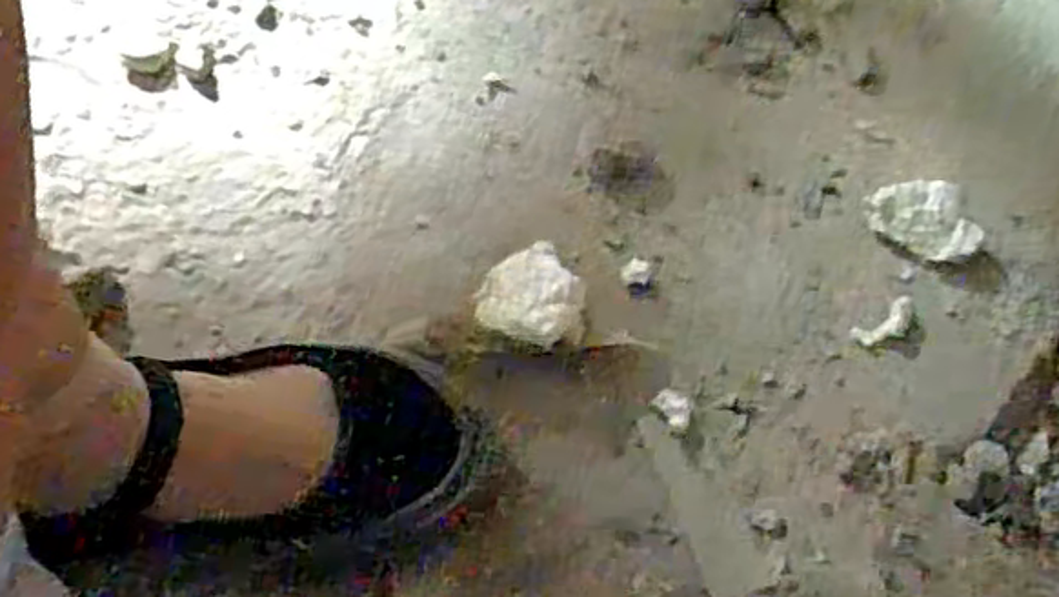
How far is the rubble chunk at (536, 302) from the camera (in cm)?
52.8
